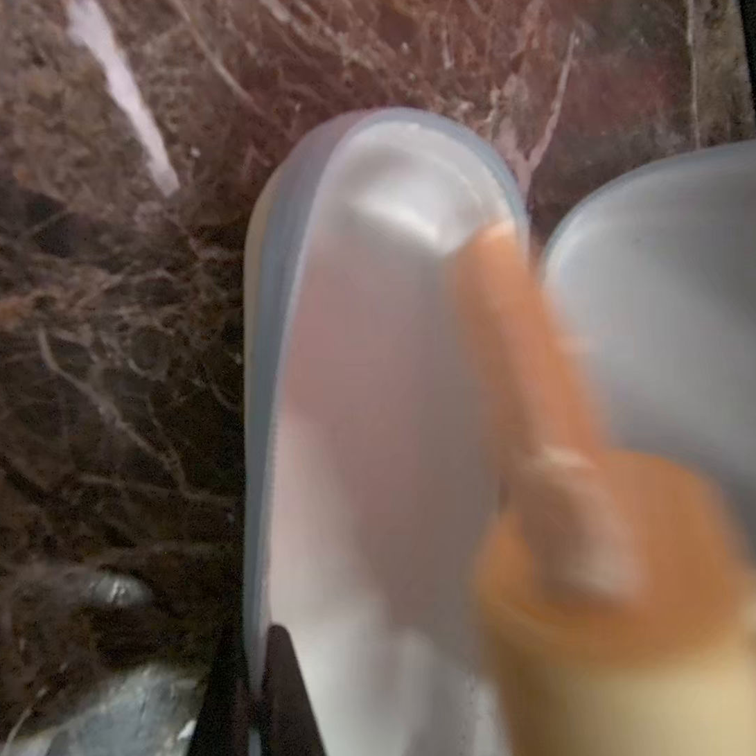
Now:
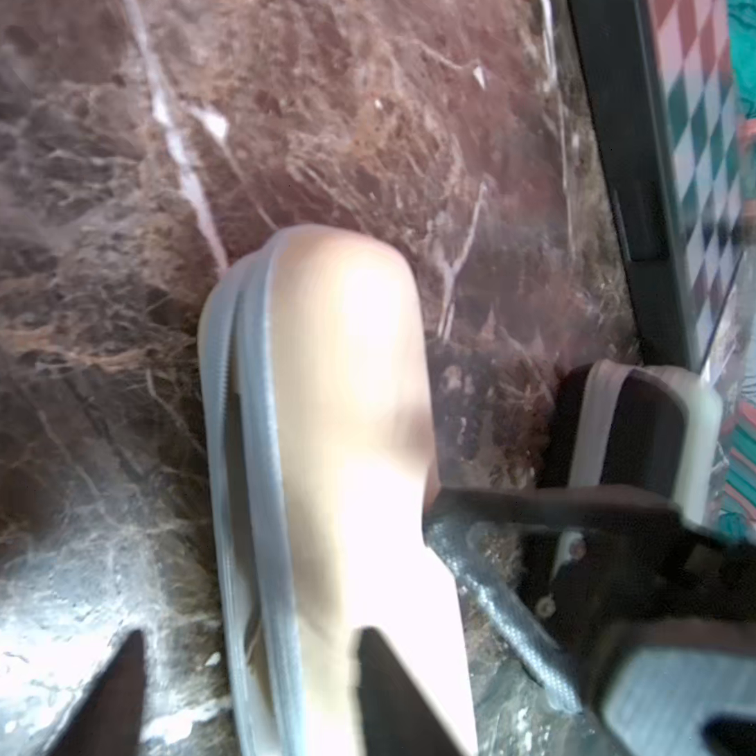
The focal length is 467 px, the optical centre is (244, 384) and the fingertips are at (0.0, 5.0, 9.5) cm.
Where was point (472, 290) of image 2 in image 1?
[557, 195]
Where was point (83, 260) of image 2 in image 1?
out of view
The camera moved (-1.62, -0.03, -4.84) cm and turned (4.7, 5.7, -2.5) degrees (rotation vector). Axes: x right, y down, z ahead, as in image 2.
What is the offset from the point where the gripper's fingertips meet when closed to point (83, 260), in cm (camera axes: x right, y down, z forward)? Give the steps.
In image 1: out of view, so can't triangulate
Estimated depth ≈ 11.2 cm
Right of the camera ≈ -3.9 cm
Down from the camera ≈ -2.8 cm
From the fingertips = (right, down, depth) − fingertips = (-3.9, -2.8, 11.2) − (0.0, 5.0, 9.5) = (-3.9, -7.8, 1.7) cm
Between the fingers? no
